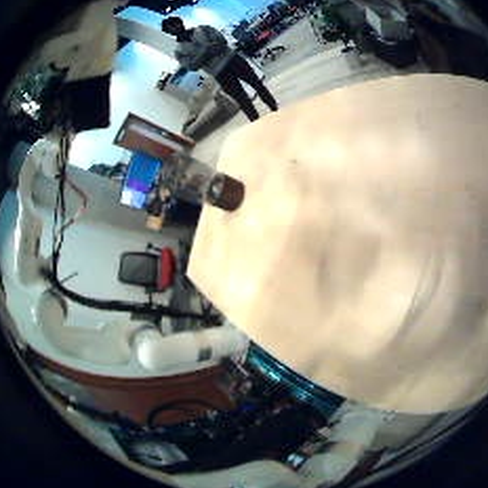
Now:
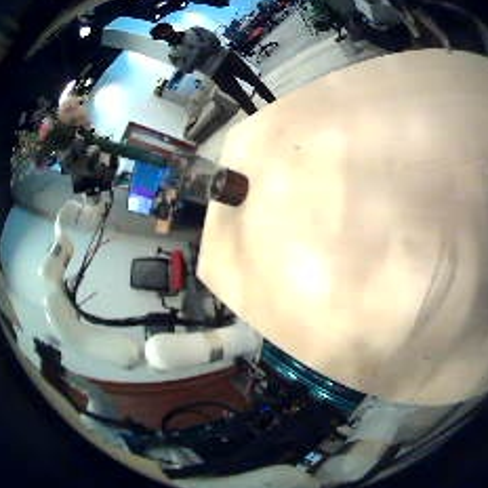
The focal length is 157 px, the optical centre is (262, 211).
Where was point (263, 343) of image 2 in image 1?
[250, 345]
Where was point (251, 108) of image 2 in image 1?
[251, 111]
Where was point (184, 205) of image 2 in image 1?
[177, 202]
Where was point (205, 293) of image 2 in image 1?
[193, 292]
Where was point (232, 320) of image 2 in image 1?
[219, 321]
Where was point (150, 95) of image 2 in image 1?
[152, 88]
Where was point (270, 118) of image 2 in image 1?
[269, 129]
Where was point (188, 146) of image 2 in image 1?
[185, 142]
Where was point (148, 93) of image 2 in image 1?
[150, 86]
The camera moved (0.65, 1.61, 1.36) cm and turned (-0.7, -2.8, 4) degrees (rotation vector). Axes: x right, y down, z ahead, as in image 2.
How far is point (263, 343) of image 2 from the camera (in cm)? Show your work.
In image 1: (250, 345)
Lens distortion: too large to triangulate
Estimated depth ≈ 38.0 cm
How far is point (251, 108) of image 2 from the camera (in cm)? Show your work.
In image 1: (251, 111)
Lens distortion: too large to triangulate
Estimated depth ≈ 149.1 cm
